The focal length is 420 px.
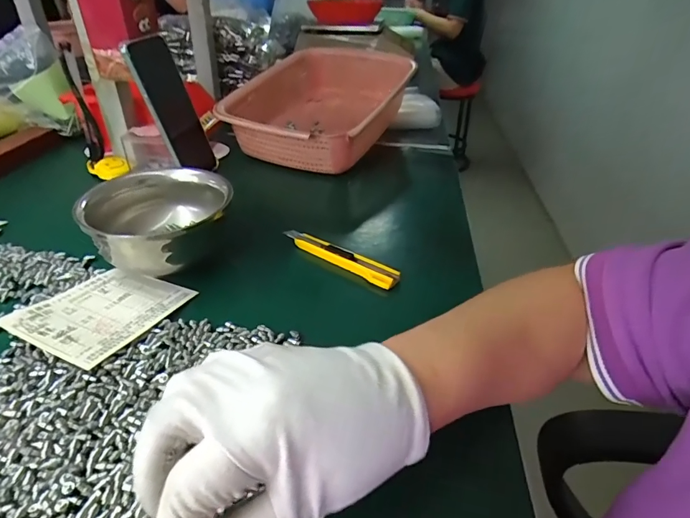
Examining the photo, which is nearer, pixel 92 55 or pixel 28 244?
pixel 92 55

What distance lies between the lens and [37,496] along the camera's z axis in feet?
0.73

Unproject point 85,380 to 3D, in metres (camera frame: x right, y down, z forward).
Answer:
(-0.172, 0.080, 0.280)

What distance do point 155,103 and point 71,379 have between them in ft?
1.03

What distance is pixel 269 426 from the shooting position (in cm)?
16.0

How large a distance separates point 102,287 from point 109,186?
88 millimetres

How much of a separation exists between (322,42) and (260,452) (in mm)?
1137

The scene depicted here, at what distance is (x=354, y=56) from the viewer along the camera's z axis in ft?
2.27

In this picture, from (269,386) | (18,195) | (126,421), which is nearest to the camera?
(269,386)

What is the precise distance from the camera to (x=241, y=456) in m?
0.16

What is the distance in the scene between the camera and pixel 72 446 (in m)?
0.24

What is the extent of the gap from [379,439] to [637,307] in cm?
19.5

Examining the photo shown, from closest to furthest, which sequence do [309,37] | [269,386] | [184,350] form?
[269,386] < [184,350] < [309,37]

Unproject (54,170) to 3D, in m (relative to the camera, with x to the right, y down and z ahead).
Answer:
(-0.432, -0.132, 0.630)

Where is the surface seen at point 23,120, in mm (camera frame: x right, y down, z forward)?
(-466, -201, 614)

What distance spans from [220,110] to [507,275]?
7.482 feet

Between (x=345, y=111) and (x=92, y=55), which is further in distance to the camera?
(x=345, y=111)

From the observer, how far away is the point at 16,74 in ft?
1.87

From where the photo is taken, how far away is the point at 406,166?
59.6cm

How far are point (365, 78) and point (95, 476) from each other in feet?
2.21

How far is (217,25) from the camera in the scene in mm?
742

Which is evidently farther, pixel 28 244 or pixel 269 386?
pixel 28 244

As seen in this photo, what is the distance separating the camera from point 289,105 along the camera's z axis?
0.84 m
